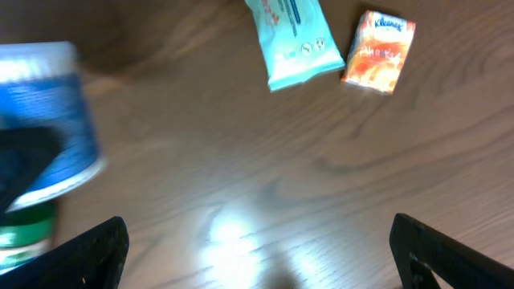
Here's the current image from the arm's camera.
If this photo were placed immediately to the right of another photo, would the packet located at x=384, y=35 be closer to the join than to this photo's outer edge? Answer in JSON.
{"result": "no"}

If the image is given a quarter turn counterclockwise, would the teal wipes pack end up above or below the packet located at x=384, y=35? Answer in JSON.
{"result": "below"}

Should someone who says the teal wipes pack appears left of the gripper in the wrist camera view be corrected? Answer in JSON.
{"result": "yes"}

